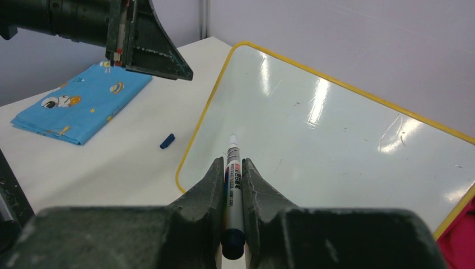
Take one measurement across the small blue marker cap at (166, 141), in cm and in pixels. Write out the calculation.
Real span: about 4.0 cm
Edge pixels: (161, 148), (173, 135)
Span in the image = sqrt((173 - 161)^2 + (148 - 135)^2) = 18 px
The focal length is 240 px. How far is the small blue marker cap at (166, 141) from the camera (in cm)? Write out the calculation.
Distance = focal length * real span / span in the image = 240 * 4.0 / 18 = 53.3 cm
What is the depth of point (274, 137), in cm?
35.0
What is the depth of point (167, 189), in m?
0.46
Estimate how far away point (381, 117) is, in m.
0.29
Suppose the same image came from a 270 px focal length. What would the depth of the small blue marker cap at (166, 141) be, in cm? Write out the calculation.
Distance = focal length * real span / span in the image = 270 * 4.0 / 18 = 60.0 cm
